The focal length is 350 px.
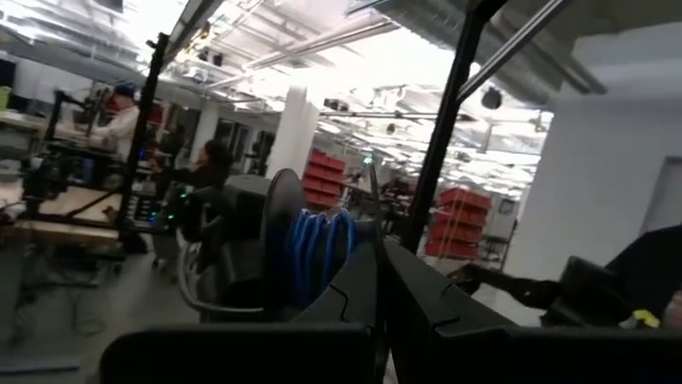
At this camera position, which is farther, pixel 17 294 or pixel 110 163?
pixel 110 163

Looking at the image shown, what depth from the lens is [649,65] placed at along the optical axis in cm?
276.0

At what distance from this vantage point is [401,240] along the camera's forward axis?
0.762 metres

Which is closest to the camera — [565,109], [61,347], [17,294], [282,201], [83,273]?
[282,201]

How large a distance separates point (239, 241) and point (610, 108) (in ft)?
12.296

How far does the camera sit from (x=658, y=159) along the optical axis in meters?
2.672

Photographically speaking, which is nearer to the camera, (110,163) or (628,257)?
(628,257)

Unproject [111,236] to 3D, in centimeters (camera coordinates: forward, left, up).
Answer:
(163.3, 110.6, -19.8)

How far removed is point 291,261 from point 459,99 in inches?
26.51

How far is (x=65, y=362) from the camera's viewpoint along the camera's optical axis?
1731mm

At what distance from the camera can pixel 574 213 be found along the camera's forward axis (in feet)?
10.236

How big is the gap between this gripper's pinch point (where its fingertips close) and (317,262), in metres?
0.024

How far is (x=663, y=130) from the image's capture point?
2.669 meters

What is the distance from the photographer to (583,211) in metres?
3.064

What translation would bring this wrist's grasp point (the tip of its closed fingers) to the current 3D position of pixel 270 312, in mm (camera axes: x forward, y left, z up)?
(17, 37, -24)

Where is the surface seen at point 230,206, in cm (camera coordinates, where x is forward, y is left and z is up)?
(26.6, 8.7, -0.9)

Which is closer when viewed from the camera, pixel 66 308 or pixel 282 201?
pixel 282 201

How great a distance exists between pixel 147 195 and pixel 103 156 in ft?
1.835

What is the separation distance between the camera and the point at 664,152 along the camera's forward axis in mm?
2647

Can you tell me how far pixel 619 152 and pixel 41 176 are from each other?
13.045 feet

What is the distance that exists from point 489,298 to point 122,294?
3.363m

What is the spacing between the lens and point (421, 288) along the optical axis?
7.1 centimetres

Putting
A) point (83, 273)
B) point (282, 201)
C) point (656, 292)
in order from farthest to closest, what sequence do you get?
point (83, 273)
point (656, 292)
point (282, 201)

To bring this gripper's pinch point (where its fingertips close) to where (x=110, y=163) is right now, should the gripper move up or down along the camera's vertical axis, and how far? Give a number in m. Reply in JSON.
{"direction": "up", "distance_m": 0.253}

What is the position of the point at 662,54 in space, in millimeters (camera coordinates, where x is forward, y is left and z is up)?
(2698, -2516, 1101)

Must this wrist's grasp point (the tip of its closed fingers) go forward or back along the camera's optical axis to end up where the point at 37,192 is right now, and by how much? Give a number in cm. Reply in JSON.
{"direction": "forward", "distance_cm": 147.5}

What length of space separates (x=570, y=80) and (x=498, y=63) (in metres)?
3.071
